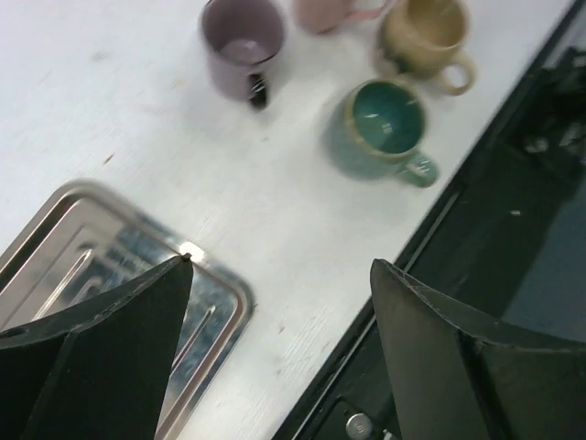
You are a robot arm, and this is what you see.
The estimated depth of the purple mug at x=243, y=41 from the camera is 17.8 in.
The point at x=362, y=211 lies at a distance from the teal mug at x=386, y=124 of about 4.5 in.
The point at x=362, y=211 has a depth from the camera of 17.9 in.
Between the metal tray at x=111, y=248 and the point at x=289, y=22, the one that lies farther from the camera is the point at x=289, y=22.
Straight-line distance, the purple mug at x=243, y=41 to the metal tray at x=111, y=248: 11.7 in.
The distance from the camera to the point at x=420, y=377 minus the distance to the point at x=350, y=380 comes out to -13.0 in.
